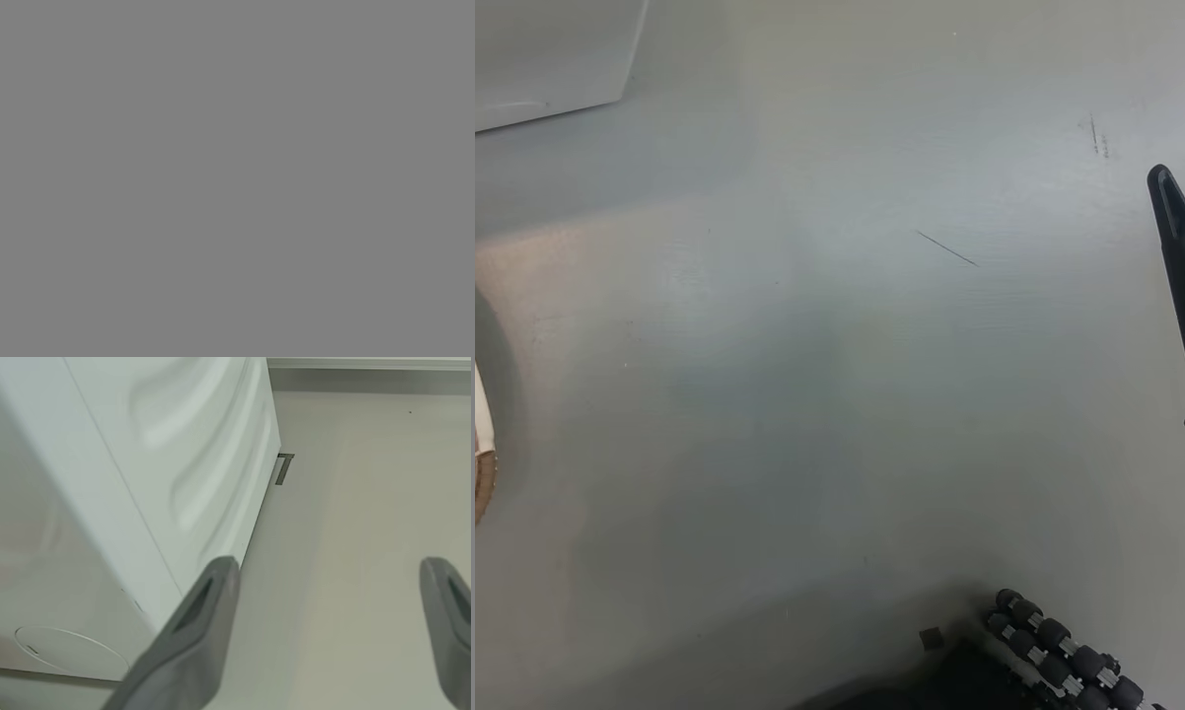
Point [300, 570] lies at a distance from the big white front-loading washing machine at pixel [84, 379] of about 37 cm.
Point [148, 396] lies at a distance from point [115, 556] of about 13 cm.
Point [25, 668] lies at a distance from point [88, 682] of about 7 cm.
Point [378, 689] lies at a distance from point [70, 670] of about 32 cm.
